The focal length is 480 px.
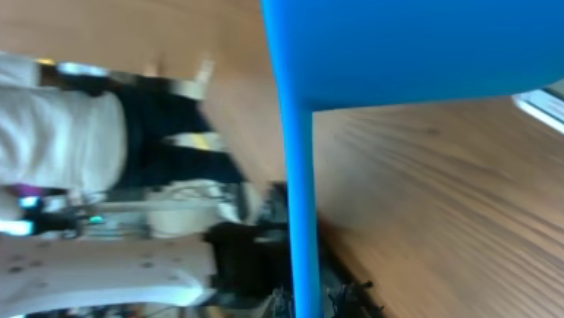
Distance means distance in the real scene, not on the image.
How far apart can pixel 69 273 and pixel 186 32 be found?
65.9cm

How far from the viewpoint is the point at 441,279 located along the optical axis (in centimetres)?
43.8

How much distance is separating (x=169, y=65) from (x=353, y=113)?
0.556 meters

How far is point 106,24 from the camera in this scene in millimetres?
907

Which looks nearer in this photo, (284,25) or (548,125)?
(284,25)

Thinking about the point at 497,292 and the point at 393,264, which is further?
the point at 393,264

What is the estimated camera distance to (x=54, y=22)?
875 mm

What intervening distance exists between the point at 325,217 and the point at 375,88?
22.22 inches

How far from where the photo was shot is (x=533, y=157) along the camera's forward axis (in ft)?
1.169

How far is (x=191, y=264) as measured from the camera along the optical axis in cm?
48.0

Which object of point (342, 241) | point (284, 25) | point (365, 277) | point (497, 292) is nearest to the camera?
point (284, 25)

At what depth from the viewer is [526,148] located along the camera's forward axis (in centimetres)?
36.3

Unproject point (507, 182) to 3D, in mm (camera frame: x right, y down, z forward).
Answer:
(187, 20, 377)

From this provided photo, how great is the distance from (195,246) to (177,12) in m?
0.598

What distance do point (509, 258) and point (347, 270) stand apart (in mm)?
228

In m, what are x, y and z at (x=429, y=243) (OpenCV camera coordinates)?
(0.145, 0.083, 0.453)

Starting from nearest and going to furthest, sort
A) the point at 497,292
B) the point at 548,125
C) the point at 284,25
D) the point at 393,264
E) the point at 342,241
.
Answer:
the point at 284,25 < the point at 548,125 < the point at 497,292 < the point at 393,264 < the point at 342,241

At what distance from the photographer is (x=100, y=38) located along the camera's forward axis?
91.8 centimetres

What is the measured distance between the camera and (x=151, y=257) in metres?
0.462

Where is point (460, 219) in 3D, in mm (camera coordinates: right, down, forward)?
(163, 55, 420)

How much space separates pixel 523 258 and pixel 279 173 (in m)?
0.425

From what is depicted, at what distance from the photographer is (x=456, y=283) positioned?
0.421 metres

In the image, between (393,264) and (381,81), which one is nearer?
(381,81)
